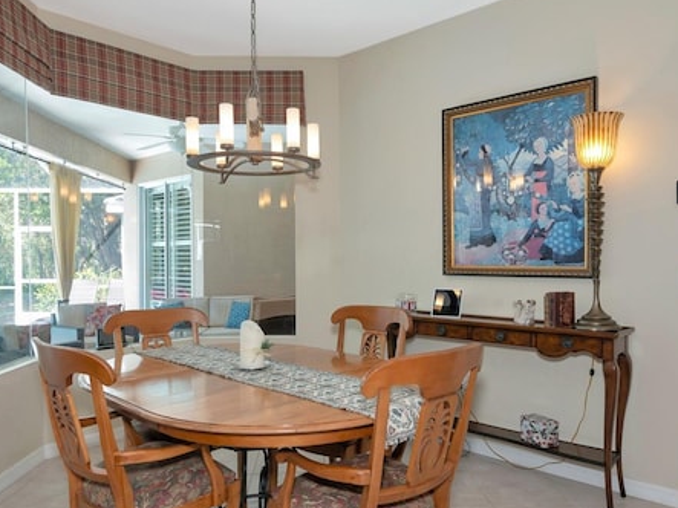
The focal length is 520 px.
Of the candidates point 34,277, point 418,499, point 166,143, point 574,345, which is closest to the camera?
point 418,499

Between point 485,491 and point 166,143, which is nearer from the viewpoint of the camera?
point 485,491

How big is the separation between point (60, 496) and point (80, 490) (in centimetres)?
121

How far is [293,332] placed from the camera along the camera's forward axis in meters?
4.04

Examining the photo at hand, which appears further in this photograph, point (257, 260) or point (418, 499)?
point (257, 260)

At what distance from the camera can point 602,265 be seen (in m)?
2.83

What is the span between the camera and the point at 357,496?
5.48 ft

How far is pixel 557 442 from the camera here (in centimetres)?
274

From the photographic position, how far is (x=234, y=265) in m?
4.18

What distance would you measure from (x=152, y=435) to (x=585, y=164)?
2.49 meters

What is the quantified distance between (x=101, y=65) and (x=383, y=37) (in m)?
1.95

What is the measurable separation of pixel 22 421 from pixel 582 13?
156 inches

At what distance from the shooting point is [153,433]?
2.37m

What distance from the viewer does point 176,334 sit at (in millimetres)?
4228

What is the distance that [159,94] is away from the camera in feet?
12.4

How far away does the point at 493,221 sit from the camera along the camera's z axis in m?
3.20

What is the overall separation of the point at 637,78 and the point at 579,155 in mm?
503

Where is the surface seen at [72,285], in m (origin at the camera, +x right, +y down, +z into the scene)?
(-2.02, 0.24, 3.90)

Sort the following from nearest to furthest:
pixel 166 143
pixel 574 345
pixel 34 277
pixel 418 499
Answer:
pixel 418 499 < pixel 574 345 < pixel 34 277 < pixel 166 143

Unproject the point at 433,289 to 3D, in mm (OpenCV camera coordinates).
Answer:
(642, 245, 3531)

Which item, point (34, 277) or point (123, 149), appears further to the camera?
point (123, 149)

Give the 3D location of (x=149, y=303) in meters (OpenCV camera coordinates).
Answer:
(-1.54, 0.40, 4.18)

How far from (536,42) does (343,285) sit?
209cm
